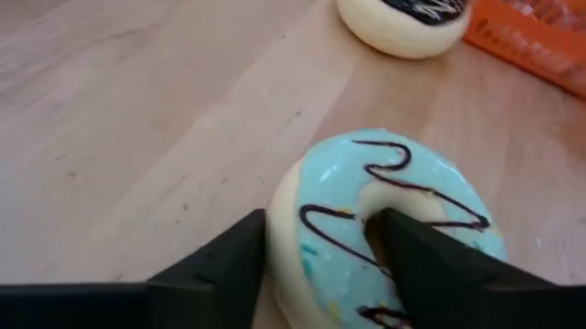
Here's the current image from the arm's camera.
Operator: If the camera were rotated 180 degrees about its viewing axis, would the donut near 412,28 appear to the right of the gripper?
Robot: No
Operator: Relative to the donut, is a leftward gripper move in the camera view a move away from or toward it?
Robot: Away from
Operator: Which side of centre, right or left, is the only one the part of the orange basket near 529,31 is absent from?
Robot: Left
